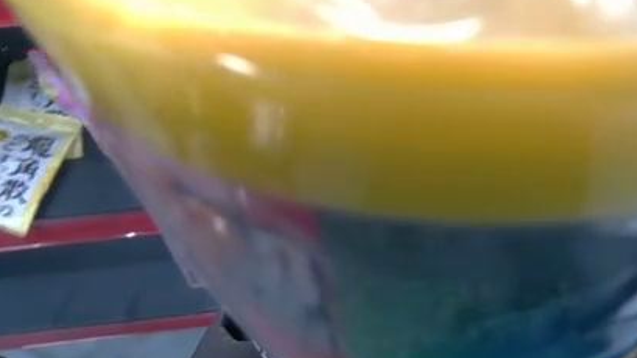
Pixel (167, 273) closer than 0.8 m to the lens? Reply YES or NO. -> NO
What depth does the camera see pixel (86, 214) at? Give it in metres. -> 0.762 m or so.
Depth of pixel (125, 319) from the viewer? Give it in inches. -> I'd estimate 42.2 in.
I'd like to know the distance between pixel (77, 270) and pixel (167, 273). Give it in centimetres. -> I'd say 19.2 cm.
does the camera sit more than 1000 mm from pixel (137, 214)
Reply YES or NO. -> NO
